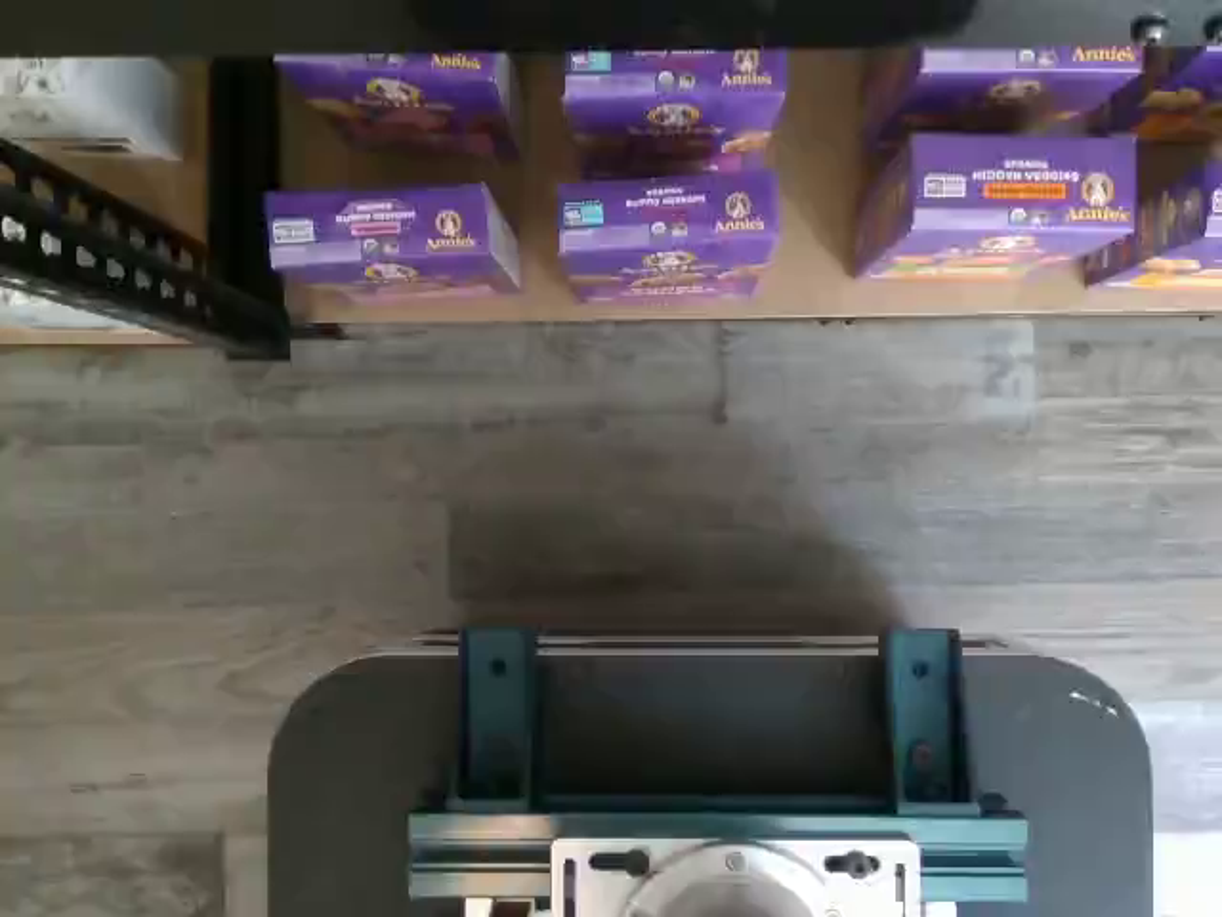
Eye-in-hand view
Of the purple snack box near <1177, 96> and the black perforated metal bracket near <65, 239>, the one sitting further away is the purple snack box.
